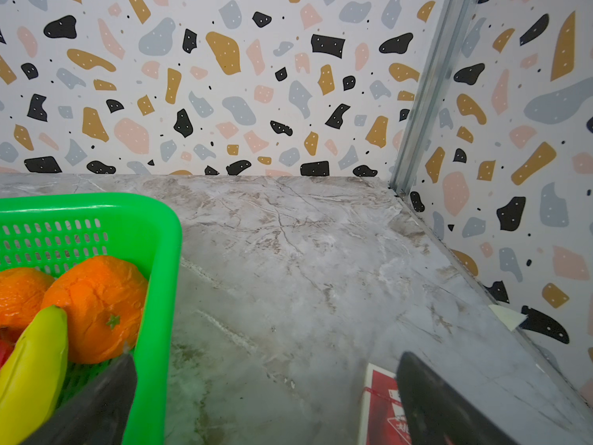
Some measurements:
Estimate the distance that separates point (153,10) and point (18,103). Answer in metres. Return JSON. Answer: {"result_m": 0.267}
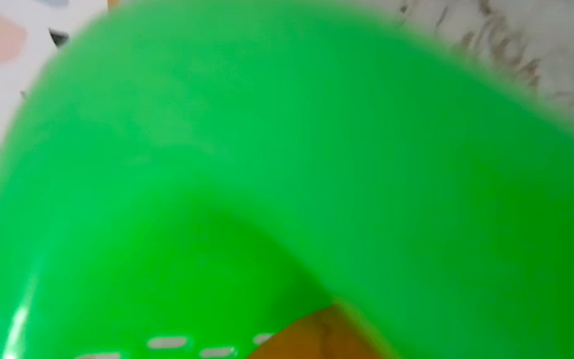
Estimate the distance that separates point (140,347) and point (535,100). Answer in metres. Return JSON. Answer: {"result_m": 0.106}
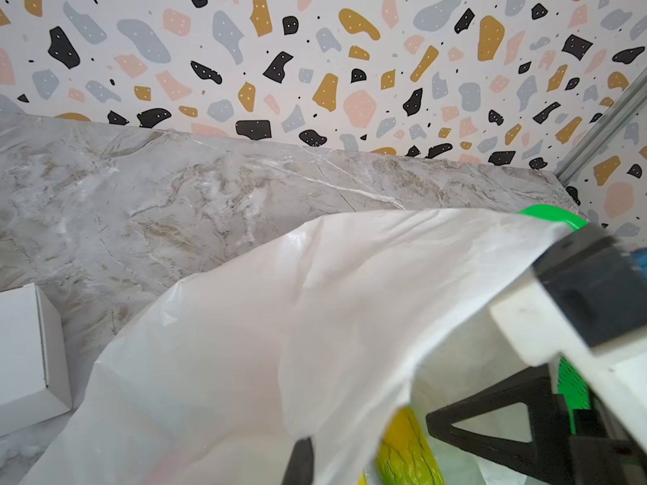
Estimate the distance that separates point (635,83) and point (559,333). Answer in metres. Return JSON. Answer: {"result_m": 0.755}
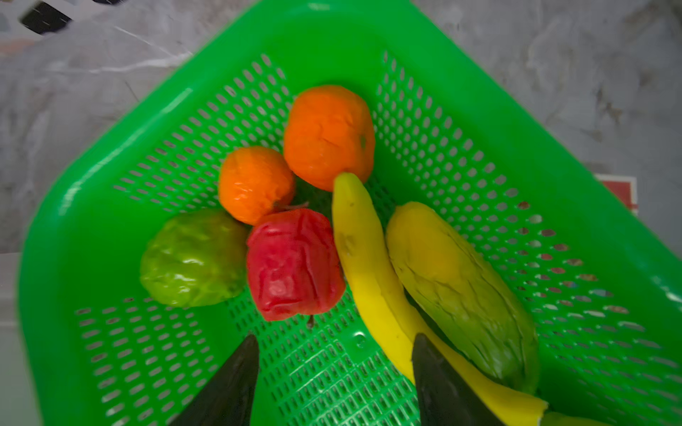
Estimate the distance that separates point (423,103) and point (63,354). Answer in metres. Return JSON. Answer: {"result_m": 0.236}
